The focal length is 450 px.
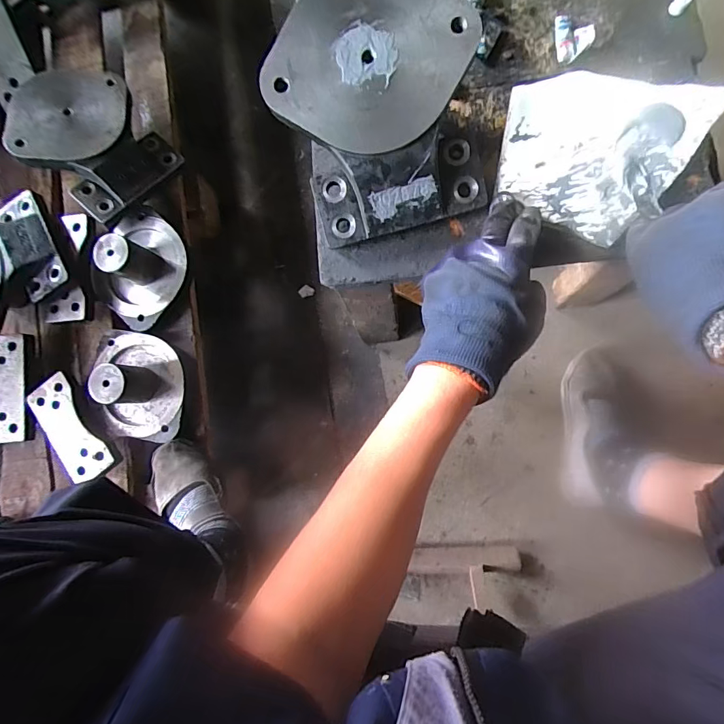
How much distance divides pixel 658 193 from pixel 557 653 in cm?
37.9

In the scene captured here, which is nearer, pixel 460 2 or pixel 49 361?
pixel 460 2

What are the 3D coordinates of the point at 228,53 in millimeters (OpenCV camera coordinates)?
(-221, -510, 736)

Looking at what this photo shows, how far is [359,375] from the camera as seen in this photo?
697mm

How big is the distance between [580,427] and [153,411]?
0.558m

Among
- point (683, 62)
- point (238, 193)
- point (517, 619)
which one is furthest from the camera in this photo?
point (238, 193)

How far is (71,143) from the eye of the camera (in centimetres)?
51.3

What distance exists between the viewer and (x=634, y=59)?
0.388m

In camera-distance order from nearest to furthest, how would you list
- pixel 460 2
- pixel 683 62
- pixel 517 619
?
pixel 460 2, pixel 683 62, pixel 517 619

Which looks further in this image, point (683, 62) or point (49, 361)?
point (49, 361)

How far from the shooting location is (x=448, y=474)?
2.205ft

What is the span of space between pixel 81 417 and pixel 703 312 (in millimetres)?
596

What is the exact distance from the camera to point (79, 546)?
8.18 inches

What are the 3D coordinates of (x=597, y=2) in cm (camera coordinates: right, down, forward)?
(21.0, -32.0, 39.6)

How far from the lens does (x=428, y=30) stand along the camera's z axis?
327 millimetres

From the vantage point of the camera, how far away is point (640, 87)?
0.377 m

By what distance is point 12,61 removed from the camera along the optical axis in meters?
0.560

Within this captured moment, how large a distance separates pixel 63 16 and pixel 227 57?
0.227m

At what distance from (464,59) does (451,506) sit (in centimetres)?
55.9

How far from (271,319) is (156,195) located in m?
0.233

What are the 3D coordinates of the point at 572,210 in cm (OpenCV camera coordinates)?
(17.6, -12.6, 37.2)

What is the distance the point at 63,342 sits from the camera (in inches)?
22.34

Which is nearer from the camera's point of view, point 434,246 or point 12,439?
point 434,246
